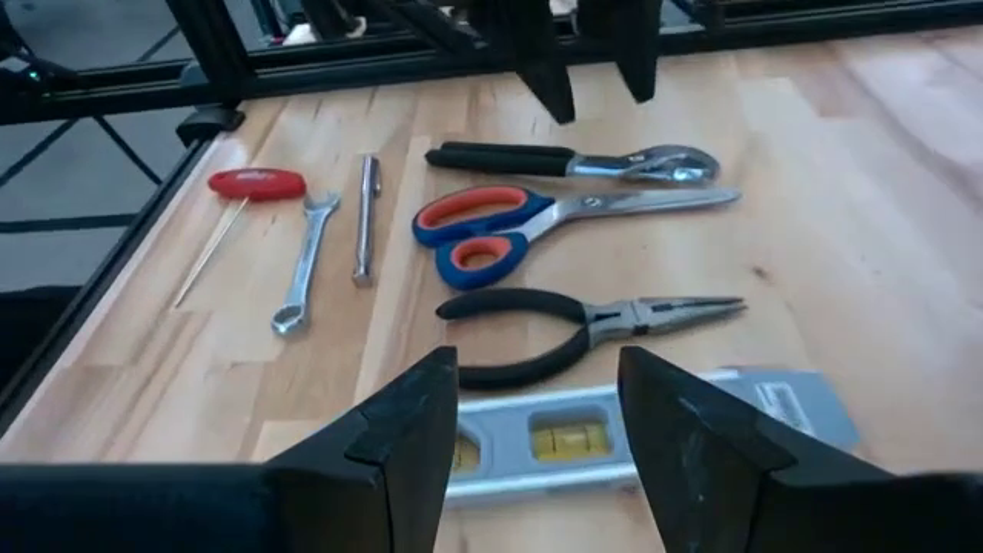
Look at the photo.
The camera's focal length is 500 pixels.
Should the black-handled pliers at pixel (647, 315) be moved right or left so that it lands in the horizontal middle of the photo? Format: JSON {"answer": "left"}
From the gripper's fingertips, is the scissors at pixel (496, 235) at most 0.3 m away in a straight line? Format: JSON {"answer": true}
